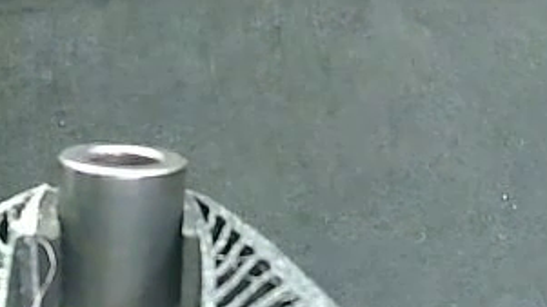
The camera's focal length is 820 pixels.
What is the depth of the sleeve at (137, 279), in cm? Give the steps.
True size ≈ 1.9 cm
Edge pixels: (60, 278), (180, 281)
Size in pixels = √((180 − 60)² + (281 − 278)²) = 120 px
Distance from the camera = focal length × true size ÷ size in pixels = 820 × 1.9 ÷ 120 = 13.0 cm
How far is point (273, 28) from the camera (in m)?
0.298
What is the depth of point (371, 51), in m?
0.289
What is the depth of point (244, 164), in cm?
27.4
